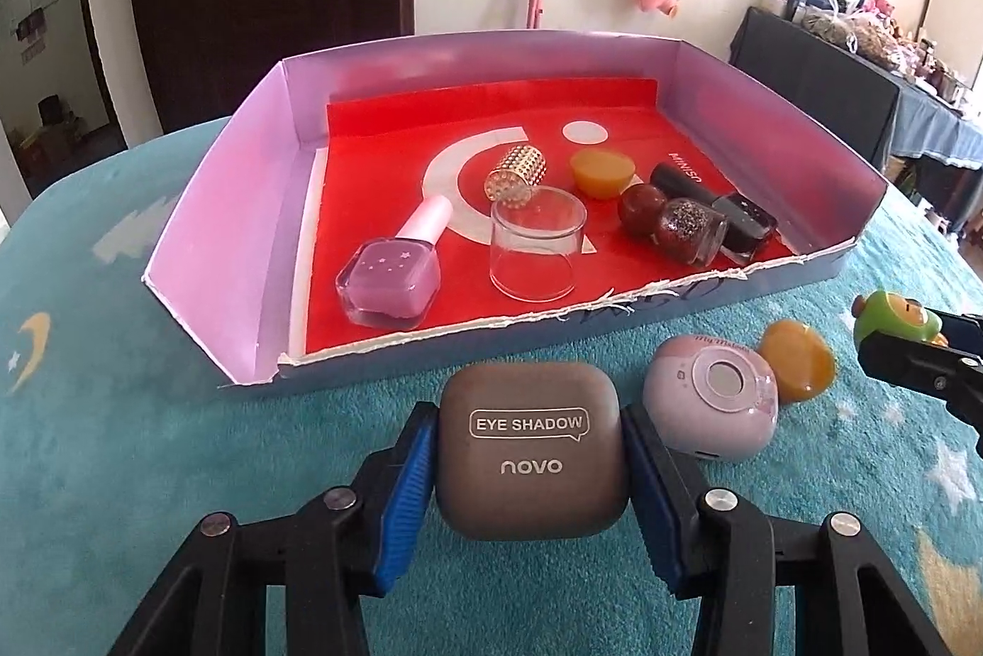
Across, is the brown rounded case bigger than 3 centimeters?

yes

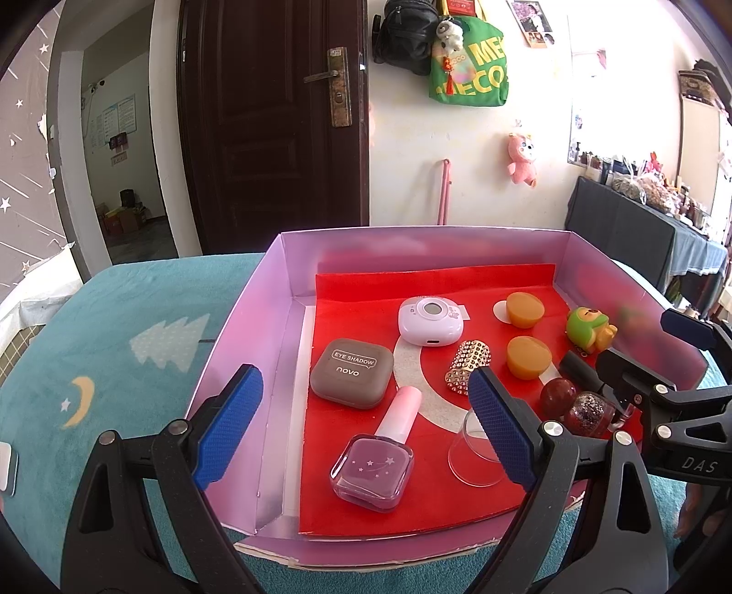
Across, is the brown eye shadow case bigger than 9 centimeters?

no

